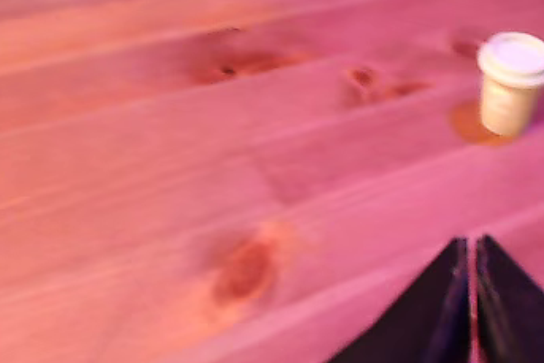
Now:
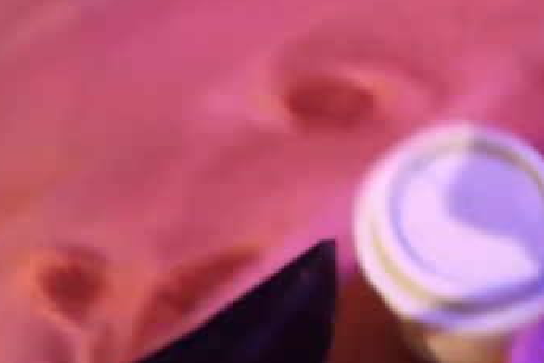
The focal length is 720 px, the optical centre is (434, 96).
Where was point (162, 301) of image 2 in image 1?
[395, 88]
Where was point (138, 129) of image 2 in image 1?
[392, 39]
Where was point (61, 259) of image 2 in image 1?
[360, 68]
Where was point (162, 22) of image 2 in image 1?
[406, 8]
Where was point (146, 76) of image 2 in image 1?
[397, 24]
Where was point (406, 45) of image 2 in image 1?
hidden
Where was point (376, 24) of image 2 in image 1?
[498, 30]
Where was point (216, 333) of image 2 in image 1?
on the gripper
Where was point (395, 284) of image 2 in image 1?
[491, 64]
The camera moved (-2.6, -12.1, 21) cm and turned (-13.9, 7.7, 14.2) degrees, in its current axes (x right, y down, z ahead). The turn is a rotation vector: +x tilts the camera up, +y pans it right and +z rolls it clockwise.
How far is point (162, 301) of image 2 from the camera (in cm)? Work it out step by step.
Match in image 1: (395, 88)
Lens distortion: small
Without the rotation = (395, 88) rotated by (13.9, -7.7, -14.2) degrees = (271, -68)
Disparity in y = -68 - 301 = -369 px
Pixels from centre = -68 - 96 = -164 px
Depth = (focal length × move down - pixels from centre × move ahead) / disparity = (720 × (-12.1) - (-164) × 21) / (-369) = (-8712 - (-3444)) / (-369) = -5268 / (-369) = 14.3 cm
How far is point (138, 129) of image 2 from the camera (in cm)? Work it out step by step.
Match in image 1: (392, 39)
Lens distortion: small
Without the rotation = (392, 39) rotated by (13.9, -7.7, -14.2) degrees = (253, -119)
Disparity in y = -119 - 129 = -248 px
Pixels from centre = -119 - 96 = -215 px
Depth = (focal length × move down - pixels from centre × move ahead) / disparity = (720 × (-12.1) - (-215) × 21) / (-248) = (-8712 - (-4515)) / (-248) = -4197 / (-248) = 16.9 cm
